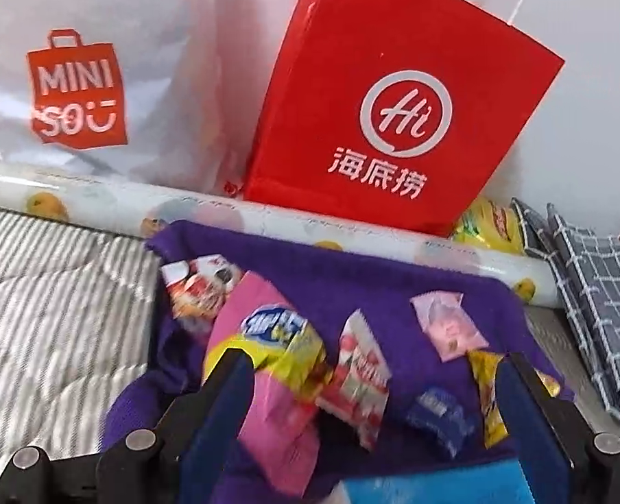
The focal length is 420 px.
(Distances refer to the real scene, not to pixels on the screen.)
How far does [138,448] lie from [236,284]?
0.650ft

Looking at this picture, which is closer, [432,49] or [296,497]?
[296,497]

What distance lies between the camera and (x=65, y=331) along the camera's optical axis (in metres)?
0.253

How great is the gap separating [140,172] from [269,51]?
0.620 ft

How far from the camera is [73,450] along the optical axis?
196 millimetres

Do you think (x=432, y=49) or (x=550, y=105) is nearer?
(x=432, y=49)

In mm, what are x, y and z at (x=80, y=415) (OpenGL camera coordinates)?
(-142, -97, -214)

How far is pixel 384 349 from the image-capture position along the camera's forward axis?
1.099 ft

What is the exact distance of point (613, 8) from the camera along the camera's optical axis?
14.64 inches

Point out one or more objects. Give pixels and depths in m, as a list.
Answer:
- white plastic bag (93, 56): 0.260 m
- purple cloth (367, 282): 0.380 m
- red paper bag (395, 90): 0.343 m
- printed roll (230, 214): 0.341 m

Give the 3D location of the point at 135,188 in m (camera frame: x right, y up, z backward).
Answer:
(-0.144, 0.050, -0.322)

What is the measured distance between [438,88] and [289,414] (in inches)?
11.49

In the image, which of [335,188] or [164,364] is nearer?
[164,364]

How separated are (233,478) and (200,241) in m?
0.195

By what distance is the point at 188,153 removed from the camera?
34.7 cm

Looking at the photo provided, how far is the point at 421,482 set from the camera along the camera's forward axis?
0.617 ft

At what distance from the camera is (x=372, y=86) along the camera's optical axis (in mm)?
341

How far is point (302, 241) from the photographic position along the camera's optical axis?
0.360 meters
